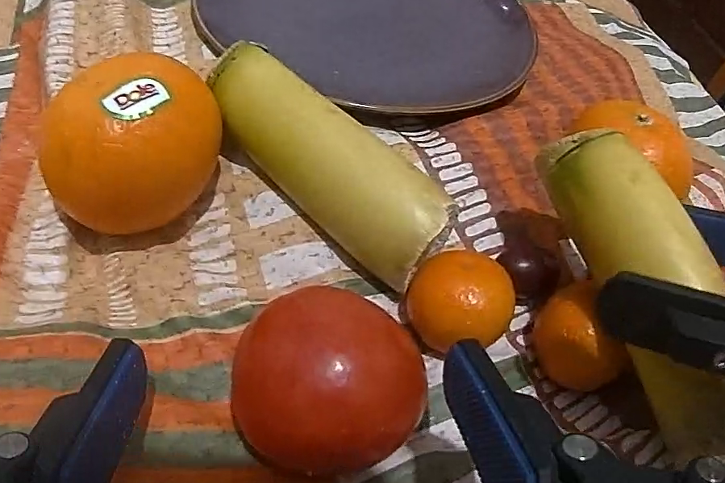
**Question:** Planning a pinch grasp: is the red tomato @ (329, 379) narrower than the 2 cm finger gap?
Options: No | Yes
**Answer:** No

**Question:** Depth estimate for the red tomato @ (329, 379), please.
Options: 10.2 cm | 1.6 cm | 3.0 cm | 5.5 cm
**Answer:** 10.2 cm

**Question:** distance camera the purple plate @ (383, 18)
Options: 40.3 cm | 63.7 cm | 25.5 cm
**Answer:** 25.5 cm

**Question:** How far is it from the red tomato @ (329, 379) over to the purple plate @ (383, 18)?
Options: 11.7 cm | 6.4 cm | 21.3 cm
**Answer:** 21.3 cm

